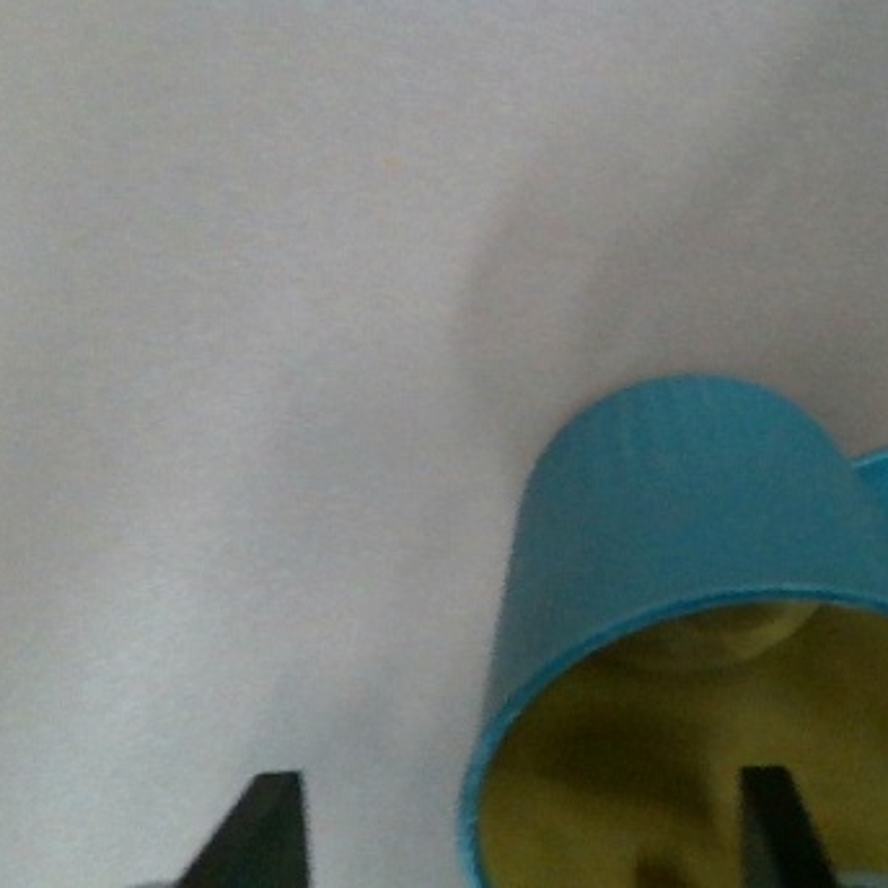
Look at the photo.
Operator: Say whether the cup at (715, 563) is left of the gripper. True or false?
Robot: false
